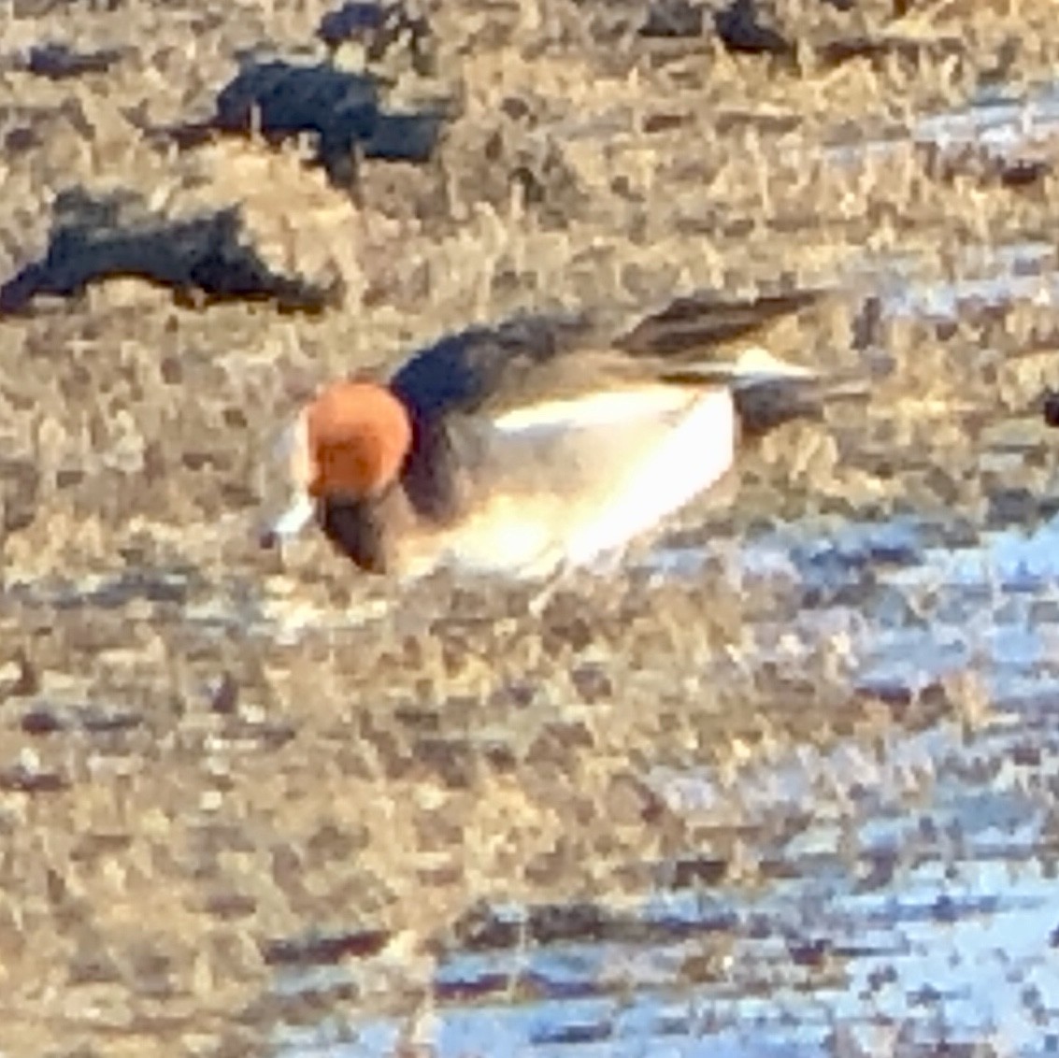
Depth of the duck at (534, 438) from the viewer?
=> Approximately 3.389 m.
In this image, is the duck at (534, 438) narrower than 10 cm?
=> Nope.
